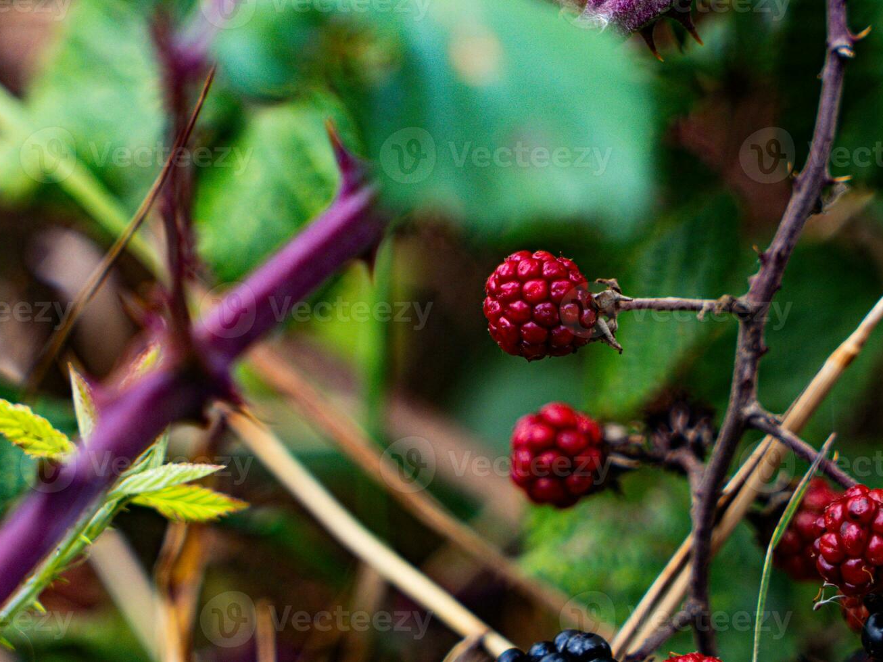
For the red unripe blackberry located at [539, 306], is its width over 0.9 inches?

no

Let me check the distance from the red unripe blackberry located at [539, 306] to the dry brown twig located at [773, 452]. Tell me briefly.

Roughly 1.6 inches.

